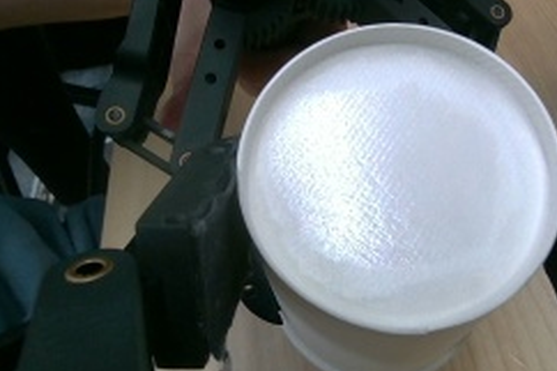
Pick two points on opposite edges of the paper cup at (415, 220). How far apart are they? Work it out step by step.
True size ≈ 5.3 cm
Endpoints: (275, 76), (498, 305)
Size in the image = √((498 - 275)² + (305 - 76)²) = 320 px
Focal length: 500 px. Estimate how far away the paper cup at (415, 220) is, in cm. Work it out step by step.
Depth = focal length × true size / size in the image = 500 × 5.3 / 320 = 8.3 cm
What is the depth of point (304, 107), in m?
0.09
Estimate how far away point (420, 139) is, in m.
0.09
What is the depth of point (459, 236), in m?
0.08
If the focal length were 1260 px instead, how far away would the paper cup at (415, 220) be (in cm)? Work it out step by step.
Depth = focal length × true size / size in the image = 1260 × 5.3 / 320 = 20.9 cm
